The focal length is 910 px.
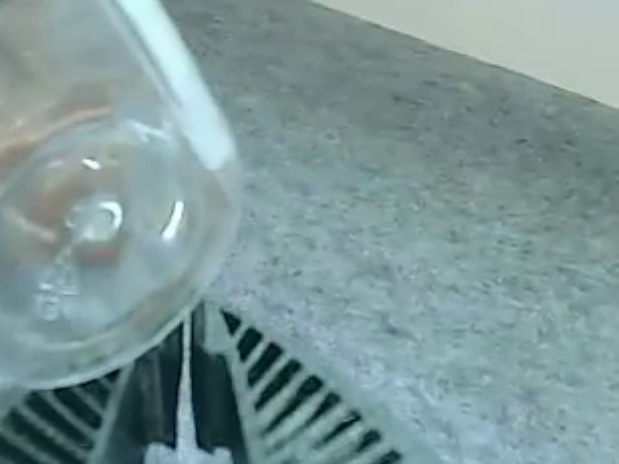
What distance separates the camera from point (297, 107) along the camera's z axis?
1.321 ft

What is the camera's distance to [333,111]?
40.5cm

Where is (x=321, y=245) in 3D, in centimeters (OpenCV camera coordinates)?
(0.4, 0.5, 33.2)

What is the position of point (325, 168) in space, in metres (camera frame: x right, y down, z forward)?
(0.007, -0.026, 0.369)

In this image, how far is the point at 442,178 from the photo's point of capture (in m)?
0.38

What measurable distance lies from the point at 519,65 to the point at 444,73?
40 millimetres

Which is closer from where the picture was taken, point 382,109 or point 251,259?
point 251,259

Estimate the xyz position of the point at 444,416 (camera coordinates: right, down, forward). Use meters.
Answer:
(0.040, 0.054, 0.281)

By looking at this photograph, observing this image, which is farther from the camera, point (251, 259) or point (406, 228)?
point (406, 228)

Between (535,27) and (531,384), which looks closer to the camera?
(531,384)

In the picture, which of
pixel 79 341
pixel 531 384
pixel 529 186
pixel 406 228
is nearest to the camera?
pixel 79 341

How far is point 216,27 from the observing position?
44.9 centimetres

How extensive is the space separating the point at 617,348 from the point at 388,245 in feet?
0.28

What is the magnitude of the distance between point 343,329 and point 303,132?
0.12m

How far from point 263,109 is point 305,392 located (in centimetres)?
29.6

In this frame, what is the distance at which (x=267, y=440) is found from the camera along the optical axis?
0.332ft

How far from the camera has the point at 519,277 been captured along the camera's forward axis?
0.34 metres

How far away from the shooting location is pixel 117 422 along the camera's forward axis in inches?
4.02

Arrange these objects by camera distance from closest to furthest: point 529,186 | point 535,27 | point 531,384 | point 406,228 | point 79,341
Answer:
point 79,341 → point 531,384 → point 406,228 → point 529,186 → point 535,27

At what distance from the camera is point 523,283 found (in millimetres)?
337

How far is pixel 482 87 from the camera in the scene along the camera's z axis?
0.45 metres

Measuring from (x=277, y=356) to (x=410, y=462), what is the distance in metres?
0.03

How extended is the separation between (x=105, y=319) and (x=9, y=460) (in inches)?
0.72
